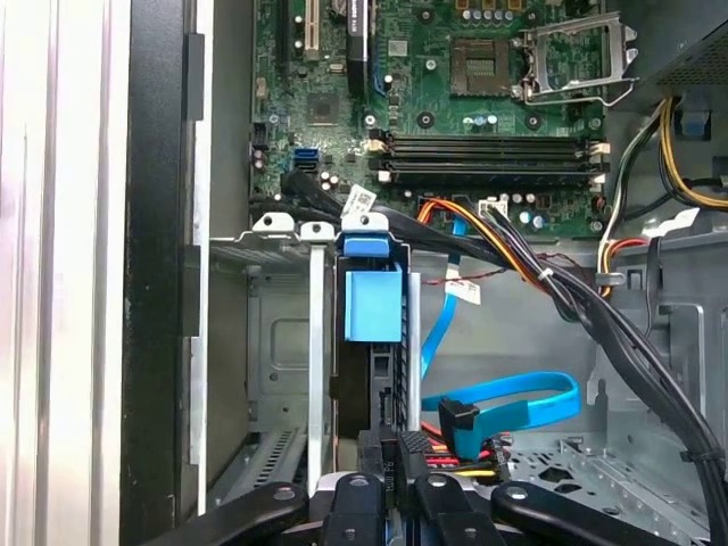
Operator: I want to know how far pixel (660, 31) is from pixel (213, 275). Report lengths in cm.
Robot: About 29.6 centimeters, straight-line.
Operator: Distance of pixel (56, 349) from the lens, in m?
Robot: Pixel (56, 349) sits about 0.325 meters away.
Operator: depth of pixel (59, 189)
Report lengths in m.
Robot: Somewhere near 0.329 meters.
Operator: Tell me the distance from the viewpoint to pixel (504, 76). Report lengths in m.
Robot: It's 0.312 meters away.
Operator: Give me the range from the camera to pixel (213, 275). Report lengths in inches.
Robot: 9.5 inches or so.
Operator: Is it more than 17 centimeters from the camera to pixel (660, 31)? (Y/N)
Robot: Y
